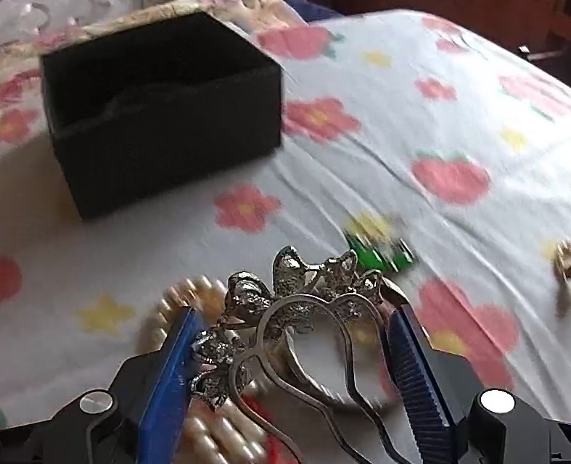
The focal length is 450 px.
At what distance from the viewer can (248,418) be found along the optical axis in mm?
153

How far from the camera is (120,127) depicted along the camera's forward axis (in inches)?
7.98

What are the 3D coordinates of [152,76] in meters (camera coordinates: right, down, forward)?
(-0.101, -0.116, 0.312)

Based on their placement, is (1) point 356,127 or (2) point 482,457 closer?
(2) point 482,457

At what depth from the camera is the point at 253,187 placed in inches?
9.79

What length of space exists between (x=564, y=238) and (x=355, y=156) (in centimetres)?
13.7

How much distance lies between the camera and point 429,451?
0.264 ft

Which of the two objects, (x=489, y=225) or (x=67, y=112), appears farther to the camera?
(x=67, y=112)

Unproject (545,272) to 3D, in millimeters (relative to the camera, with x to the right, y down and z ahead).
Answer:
(134, 23, 203)

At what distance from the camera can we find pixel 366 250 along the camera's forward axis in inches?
8.47

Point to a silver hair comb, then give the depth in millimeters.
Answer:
[299, 312], 119 millimeters

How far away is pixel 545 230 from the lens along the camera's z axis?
0.22m

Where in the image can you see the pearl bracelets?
(212, 443)

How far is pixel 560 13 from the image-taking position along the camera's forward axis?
3.323 feet

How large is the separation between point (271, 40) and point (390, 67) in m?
0.12

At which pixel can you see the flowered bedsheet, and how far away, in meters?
(154, 262), 0.212 meters

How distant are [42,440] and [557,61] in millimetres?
1363

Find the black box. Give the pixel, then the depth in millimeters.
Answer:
(161, 109), 209 millimeters

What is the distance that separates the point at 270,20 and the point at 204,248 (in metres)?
1.07

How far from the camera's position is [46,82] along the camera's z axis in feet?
0.79

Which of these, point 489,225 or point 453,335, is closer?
point 453,335
